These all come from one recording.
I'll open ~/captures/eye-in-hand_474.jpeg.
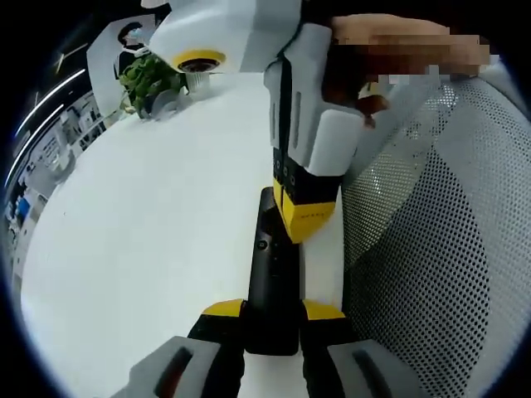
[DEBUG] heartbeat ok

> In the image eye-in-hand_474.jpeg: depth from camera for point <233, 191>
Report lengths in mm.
199 millimeters.
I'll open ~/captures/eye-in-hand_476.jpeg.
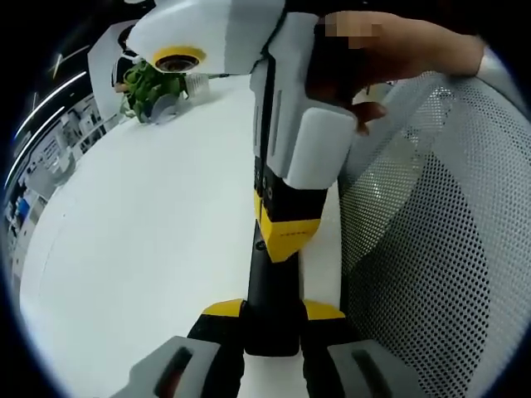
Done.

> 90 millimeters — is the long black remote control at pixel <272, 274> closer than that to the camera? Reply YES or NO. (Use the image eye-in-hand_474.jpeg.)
NO.
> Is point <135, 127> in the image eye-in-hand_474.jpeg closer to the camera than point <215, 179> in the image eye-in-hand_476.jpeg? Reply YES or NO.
NO.
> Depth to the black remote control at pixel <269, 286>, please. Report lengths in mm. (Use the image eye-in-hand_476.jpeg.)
110 millimeters.
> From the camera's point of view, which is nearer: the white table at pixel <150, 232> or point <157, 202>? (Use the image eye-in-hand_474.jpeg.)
The white table at pixel <150, 232>.
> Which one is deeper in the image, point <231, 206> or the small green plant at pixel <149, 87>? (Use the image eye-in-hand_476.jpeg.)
The small green plant at pixel <149, 87>.
